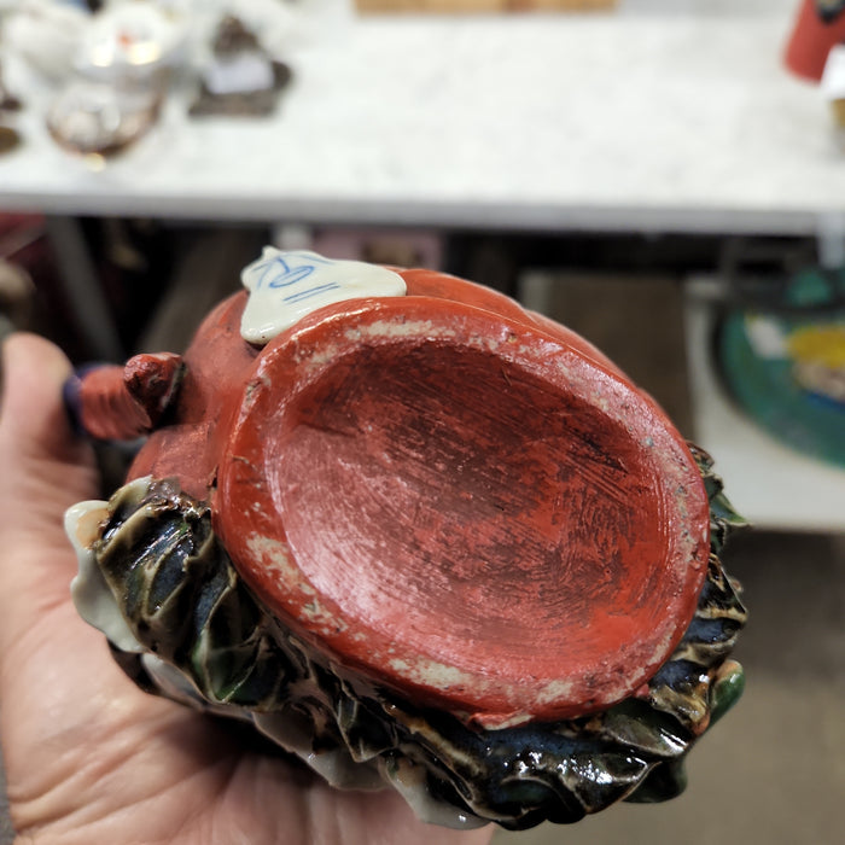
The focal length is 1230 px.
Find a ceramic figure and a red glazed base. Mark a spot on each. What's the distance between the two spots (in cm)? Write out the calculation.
Ceramic figure: pixel (415, 542), depth ≈ 20.2 cm
Red glazed base: pixel (465, 507), depth ≈ 20.5 cm
Difference in the image plane ≈ 1.0 cm
Depth difference = 20.5 - 20.2 = 0.3 cm
Straight-line distance = √(difference in the image plane² + depth difference²) = √(1.0² + 0.3²) = 1.0 cm
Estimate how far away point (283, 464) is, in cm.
19.8
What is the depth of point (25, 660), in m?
0.295
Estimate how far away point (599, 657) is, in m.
0.198
